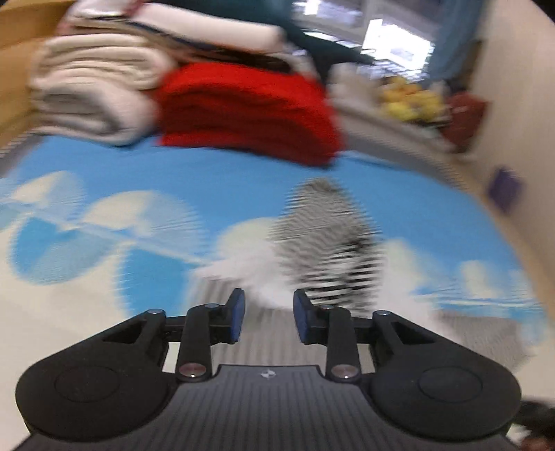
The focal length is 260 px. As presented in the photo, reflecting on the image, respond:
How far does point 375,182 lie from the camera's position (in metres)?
0.808

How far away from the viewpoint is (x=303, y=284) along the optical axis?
1.365 ft

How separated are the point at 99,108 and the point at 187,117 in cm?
30.1

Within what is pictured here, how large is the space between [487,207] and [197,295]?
126.4 centimetres

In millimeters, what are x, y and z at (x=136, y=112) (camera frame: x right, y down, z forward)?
(-398, -351, 626)

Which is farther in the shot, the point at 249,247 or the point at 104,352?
the point at 249,247

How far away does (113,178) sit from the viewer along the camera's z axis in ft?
1.800

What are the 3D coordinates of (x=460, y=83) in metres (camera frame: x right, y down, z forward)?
(1.371, -1.078, 1.243)

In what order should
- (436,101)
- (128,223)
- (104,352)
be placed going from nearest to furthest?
(104,352) < (128,223) < (436,101)

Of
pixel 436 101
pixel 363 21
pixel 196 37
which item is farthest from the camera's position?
pixel 363 21

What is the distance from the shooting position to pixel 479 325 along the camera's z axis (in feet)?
1.352

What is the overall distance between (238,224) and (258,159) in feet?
0.999

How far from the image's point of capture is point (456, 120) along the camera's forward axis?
109.5 centimetres

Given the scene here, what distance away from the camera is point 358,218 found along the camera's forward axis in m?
0.558

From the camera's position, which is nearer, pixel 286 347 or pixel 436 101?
pixel 286 347

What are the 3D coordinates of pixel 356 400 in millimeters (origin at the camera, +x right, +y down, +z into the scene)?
(20, 39, 47)

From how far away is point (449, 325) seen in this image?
402 mm

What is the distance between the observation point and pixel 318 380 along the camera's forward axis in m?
0.056

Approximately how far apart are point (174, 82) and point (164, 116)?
0.107 m

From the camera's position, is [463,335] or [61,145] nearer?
[463,335]

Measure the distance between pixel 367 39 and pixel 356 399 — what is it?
2248mm

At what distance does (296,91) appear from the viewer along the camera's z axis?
0.654 m

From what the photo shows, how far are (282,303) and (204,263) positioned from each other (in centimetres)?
14.9
